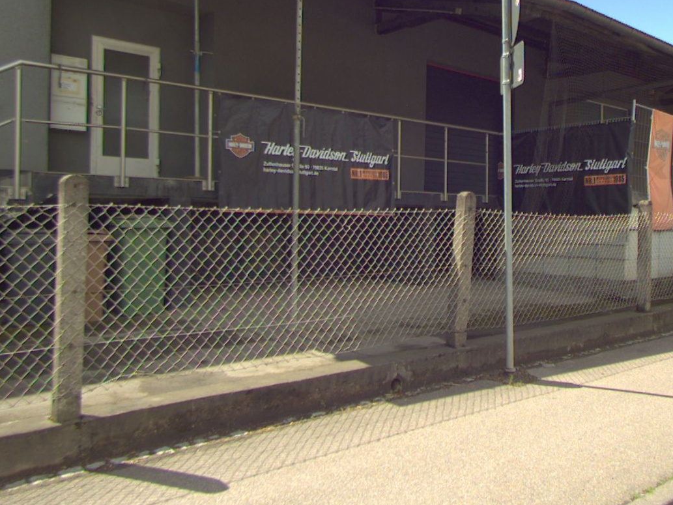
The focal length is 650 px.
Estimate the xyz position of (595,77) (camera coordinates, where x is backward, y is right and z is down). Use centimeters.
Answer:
(-1531, 643, -418)

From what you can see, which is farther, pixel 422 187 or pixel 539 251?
pixel 422 187

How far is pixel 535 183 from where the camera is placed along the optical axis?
31.9 ft

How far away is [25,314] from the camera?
675 cm

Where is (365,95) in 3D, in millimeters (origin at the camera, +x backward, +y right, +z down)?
(-11218, 520, -2645)

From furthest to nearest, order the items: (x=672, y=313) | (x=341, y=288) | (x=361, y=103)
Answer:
(x=361, y=103)
(x=341, y=288)
(x=672, y=313)

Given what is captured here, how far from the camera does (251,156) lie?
321 inches

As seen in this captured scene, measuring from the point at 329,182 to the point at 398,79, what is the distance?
12.1 ft

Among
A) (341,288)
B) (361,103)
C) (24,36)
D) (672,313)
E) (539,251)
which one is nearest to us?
(672,313)

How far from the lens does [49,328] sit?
21.7ft

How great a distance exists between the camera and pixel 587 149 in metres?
9.41

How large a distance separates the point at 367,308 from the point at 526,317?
191 cm

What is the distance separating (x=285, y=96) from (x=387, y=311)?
2.99 meters

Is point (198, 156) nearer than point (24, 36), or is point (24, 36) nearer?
point (24, 36)

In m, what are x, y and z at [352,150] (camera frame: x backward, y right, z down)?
(-9.07, 0.24, -1.37)

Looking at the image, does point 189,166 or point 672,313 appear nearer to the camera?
point 672,313

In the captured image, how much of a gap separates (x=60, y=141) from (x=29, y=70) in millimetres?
1032

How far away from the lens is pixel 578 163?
9599 millimetres

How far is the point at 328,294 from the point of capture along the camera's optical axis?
905 cm

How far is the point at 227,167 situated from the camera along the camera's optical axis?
26.1 feet

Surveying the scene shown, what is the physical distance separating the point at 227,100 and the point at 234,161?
0.71m

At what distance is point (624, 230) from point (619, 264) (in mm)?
489

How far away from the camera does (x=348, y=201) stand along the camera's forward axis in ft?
29.6
